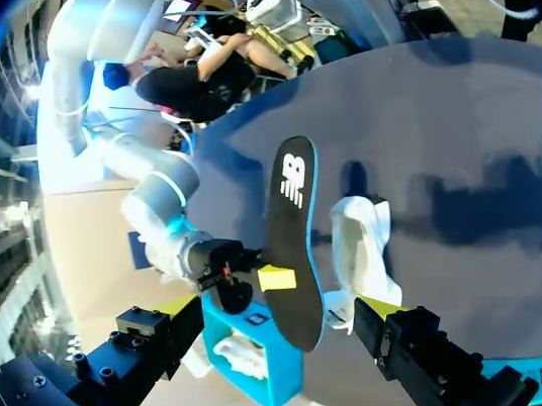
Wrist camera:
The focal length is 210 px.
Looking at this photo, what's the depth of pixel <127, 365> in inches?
1.5 inches

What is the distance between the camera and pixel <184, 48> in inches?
54.9 inches

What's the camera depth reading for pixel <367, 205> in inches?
12.6 inches

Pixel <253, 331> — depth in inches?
18.2 inches

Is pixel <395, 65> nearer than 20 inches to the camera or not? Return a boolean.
true

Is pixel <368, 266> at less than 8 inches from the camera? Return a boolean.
false

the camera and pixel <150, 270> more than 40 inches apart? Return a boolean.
true

